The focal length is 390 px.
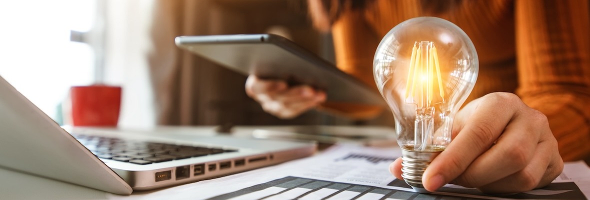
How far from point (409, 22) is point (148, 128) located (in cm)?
76

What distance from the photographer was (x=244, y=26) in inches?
86.6

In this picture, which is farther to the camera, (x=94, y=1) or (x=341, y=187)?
(x=94, y=1)

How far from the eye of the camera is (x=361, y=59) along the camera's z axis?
3.67 ft

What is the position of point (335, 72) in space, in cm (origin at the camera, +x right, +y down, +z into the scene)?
(6, -4, 53)

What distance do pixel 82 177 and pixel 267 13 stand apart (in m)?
1.96

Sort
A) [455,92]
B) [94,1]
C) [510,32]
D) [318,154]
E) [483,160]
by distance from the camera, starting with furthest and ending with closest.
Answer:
[94,1]
[510,32]
[318,154]
[455,92]
[483,160]

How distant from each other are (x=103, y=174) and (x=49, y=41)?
3.42ft

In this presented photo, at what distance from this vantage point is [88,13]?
1.21m

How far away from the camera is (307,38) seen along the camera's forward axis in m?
2.16

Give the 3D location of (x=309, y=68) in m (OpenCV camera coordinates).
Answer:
(0.02, -0.04, 0.54)

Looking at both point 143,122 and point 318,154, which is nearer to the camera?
point 318,154

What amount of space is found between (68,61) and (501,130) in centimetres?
123

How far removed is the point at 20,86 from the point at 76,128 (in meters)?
0.47

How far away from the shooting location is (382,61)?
32 centimetres

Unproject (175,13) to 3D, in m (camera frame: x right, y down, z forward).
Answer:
(-0.50, -0.36, 1.60)

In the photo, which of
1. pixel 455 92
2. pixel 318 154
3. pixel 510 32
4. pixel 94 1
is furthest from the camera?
pixel 94 1

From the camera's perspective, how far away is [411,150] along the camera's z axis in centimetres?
28

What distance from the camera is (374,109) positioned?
115 cm

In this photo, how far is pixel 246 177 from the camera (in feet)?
1.13

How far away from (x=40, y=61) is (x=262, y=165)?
99cm

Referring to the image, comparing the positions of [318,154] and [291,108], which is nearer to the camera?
[318,154]

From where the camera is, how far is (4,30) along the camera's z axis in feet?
3.23
